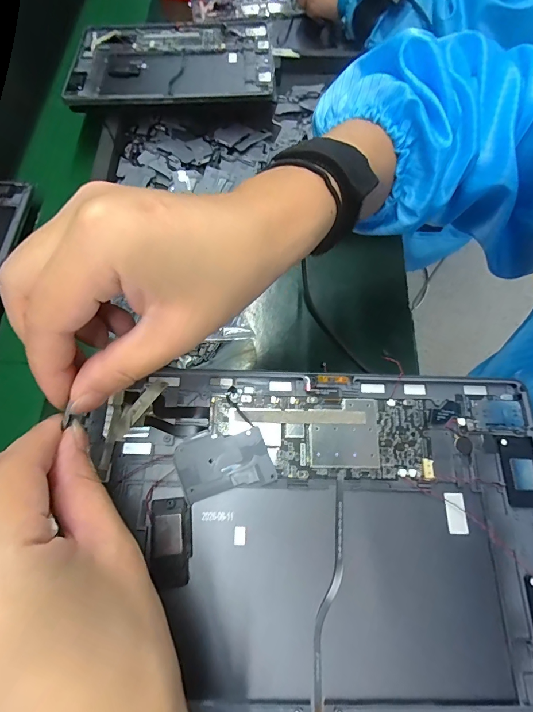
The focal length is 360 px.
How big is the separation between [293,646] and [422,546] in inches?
3.22

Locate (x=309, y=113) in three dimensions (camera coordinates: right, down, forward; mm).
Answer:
(58, -330, 488)

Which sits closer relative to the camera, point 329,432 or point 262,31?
point 329,432

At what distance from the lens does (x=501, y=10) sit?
386mm

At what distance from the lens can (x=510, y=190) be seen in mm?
231

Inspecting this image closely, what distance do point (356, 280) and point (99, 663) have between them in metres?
0.406

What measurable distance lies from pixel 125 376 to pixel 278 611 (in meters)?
0.137

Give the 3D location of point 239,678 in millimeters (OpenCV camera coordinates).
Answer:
(-13, 149, 166)

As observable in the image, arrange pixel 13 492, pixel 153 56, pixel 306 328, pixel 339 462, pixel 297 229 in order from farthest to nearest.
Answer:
pixel 153 56
pixel 306 328
pixel 339 462
pixel 297 229
pixel 13 492

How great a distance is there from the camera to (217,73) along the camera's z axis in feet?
1.495

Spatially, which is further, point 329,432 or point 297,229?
point 329,432

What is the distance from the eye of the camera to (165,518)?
0.183 metres

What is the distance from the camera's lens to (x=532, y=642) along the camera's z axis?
17.1 cm

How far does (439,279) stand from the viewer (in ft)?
3.847

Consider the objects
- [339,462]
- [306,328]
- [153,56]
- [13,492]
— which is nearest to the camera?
[13,492]

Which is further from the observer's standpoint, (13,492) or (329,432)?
(329,432)

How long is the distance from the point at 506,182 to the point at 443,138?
58 millimetres

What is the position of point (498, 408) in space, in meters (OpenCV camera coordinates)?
(0.135, 0.030, 0.209)

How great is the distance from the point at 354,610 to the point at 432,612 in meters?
0.040

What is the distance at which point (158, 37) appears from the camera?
488mm

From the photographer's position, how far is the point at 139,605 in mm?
118

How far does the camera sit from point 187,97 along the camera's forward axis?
42.7 cm
